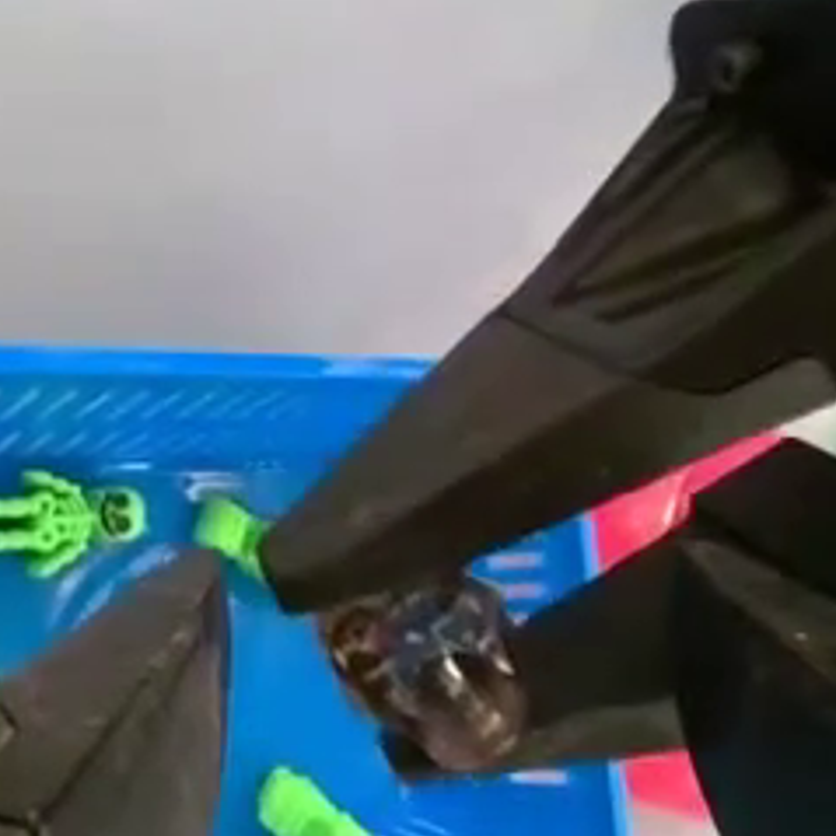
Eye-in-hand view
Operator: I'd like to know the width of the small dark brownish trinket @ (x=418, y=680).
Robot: 1.5cm
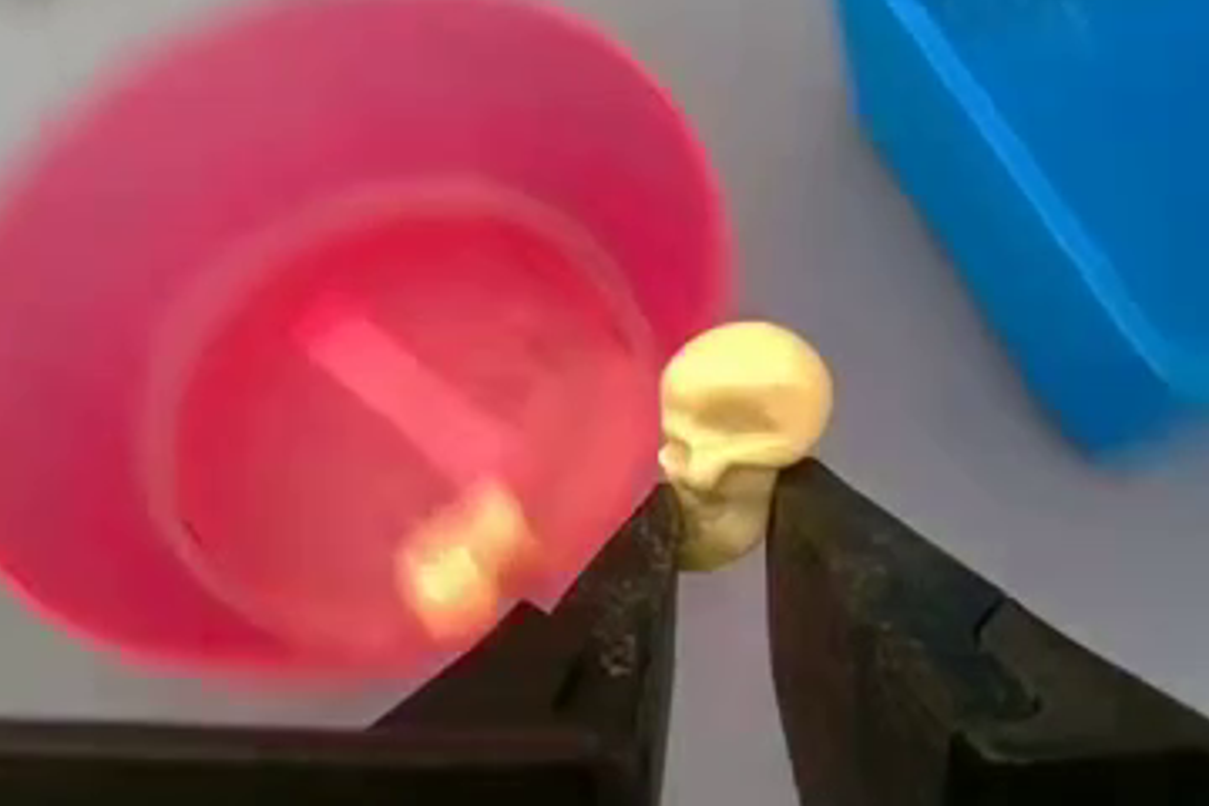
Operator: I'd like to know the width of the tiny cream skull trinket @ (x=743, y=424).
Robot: 1.5cm
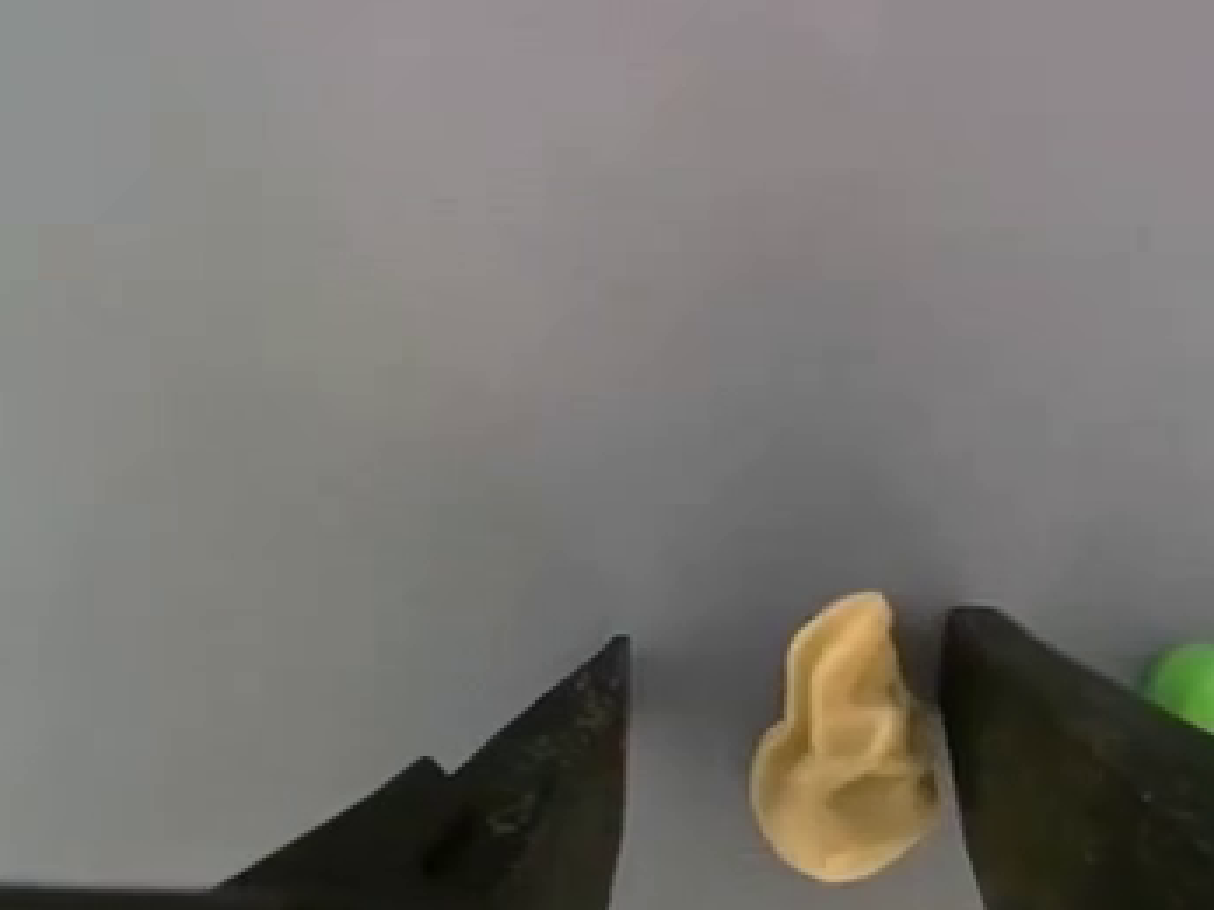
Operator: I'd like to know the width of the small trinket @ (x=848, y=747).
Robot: 1.5cm
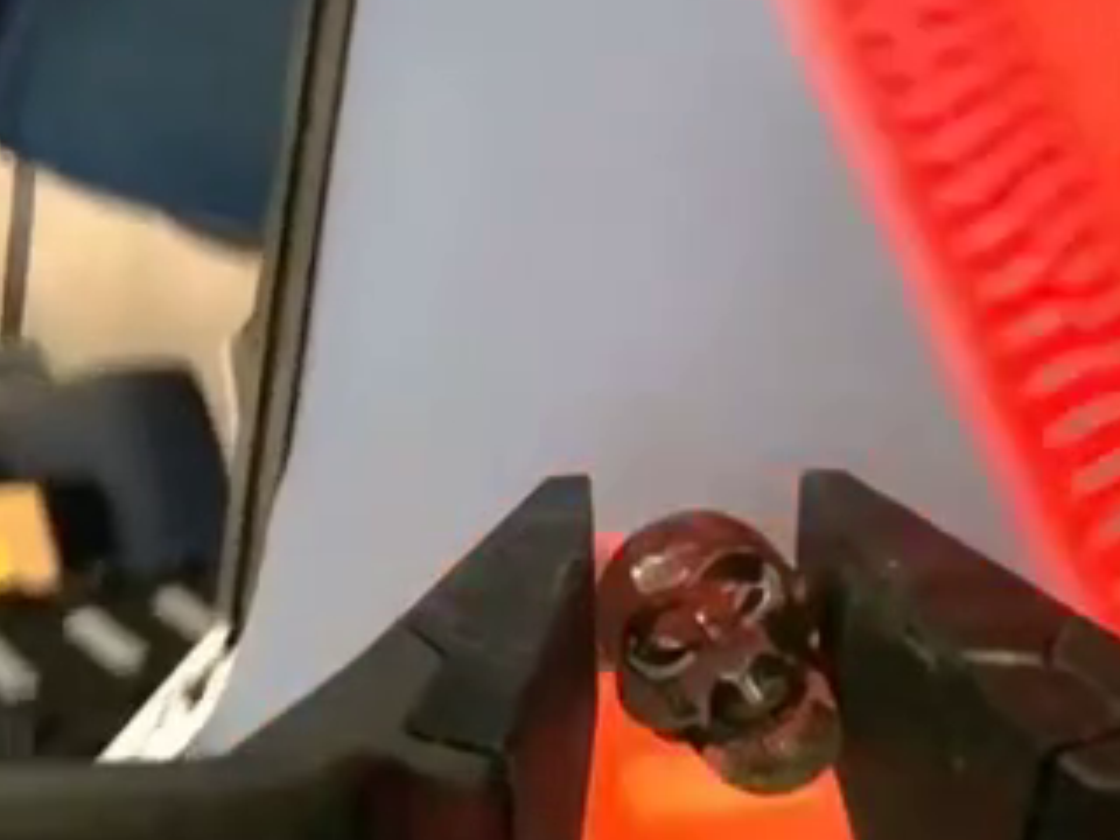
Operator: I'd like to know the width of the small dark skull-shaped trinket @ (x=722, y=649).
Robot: 1.7cm
